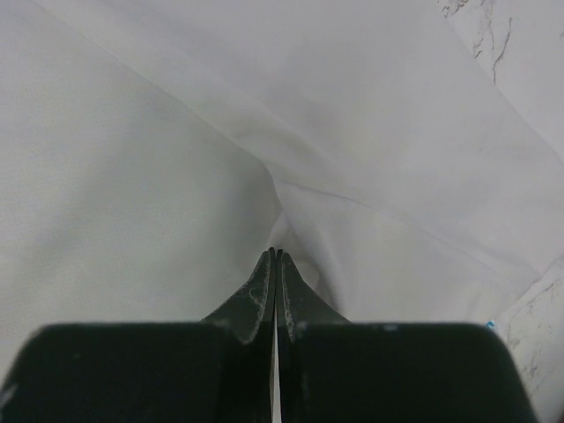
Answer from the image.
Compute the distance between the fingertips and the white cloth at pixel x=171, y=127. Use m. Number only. 0.07
